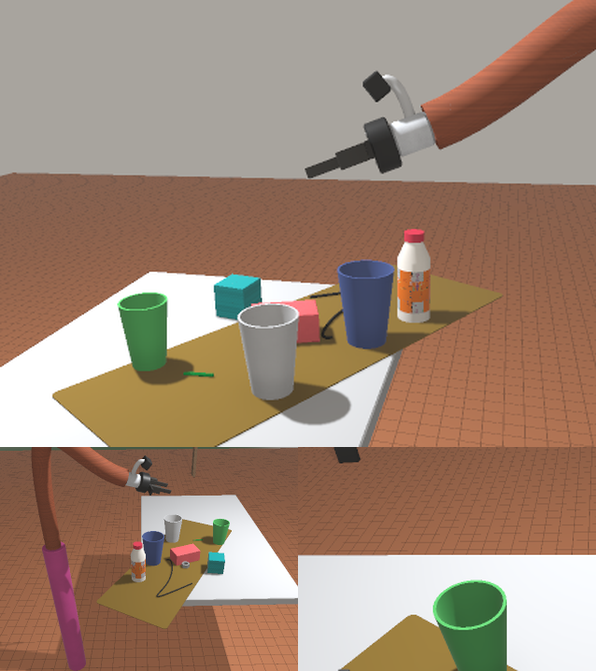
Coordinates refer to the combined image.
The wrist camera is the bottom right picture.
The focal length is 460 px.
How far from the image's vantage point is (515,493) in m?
2.196

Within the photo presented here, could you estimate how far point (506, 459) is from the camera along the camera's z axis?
2.533m

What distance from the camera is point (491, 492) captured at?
2.252 meters

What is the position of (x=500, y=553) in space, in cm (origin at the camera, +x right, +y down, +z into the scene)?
(21.3, -2.3, 181.5)

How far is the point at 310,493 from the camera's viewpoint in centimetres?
263.8

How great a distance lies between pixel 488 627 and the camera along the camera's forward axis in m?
0.376

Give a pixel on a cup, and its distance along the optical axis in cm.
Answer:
(479, 642), 38.5 cm

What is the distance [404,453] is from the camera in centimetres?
287.7

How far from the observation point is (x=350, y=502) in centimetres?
244.5

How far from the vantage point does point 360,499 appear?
8.058 feet
